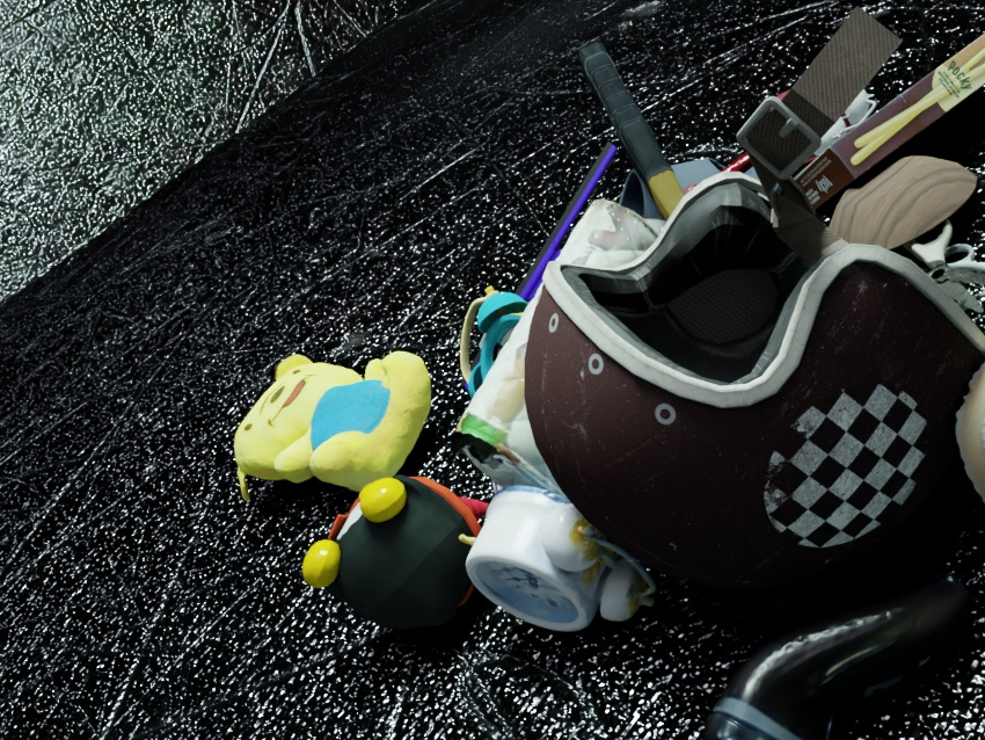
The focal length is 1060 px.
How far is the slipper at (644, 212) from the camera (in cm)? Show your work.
Edges: (523, 295), (725, 176)
Actual size across the view ≈ 20.8 cm
Apparent size = √((725 − 523)² + (295 − 176)²) = 234 px
Depth = focal length × actual size ÷ apparent size = 1060 × 20.8 ÷ 234 = 94.2 cm
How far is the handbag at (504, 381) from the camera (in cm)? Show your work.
Edges: (608, 199), (498, 486)
Actual size across the view ≈ 20.1 cm
Apparent size = √((608 − 498)² + (486 − 199)²) = 307 px
Depth = focal length × actual size ÷ apparent size = 1060 × 20.1 ÷ 307 = 69.4 cm
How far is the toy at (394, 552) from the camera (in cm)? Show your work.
Edges: (306, 552), (468, 552)
Actual size across the view ≈ 10.7 cm
Apparent size = 468 − 306 = 162 px
Depth = focal length × actual size ÷ apparent size = 1060 × 10.7 ÷ 162 = 70.0 cm
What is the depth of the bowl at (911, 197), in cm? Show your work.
Edges: (841, 238), (963, 166)
Actual size across the view ≈ 10.7 cm
Apparent size = √((963 − 841)² + (238 − 166)²) = 142 px
Depth = focal length × actual size ÷ apparent size = 1060 × 10.7 ÷ 142 = 79.9 cm
